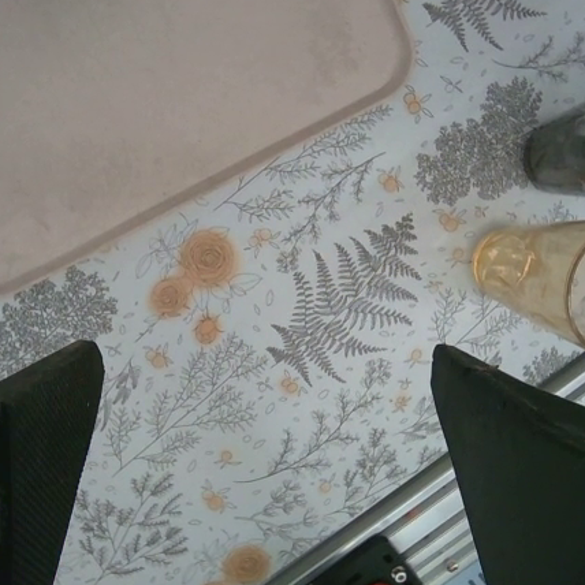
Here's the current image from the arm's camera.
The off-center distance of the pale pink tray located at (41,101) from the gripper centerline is 16 centimetres left.
